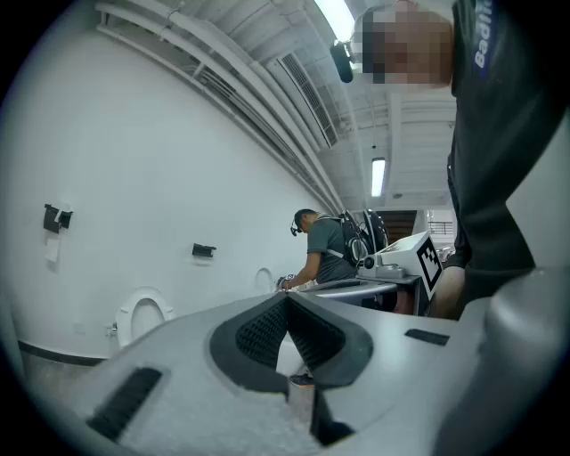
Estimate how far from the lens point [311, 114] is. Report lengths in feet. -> 4.3 ft from the camera.
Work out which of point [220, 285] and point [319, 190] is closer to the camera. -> Point [220, 285] is closest.
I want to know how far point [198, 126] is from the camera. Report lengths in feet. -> 3.2 ft or so.
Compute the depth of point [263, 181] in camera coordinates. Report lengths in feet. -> 5.8 ft from the camera.
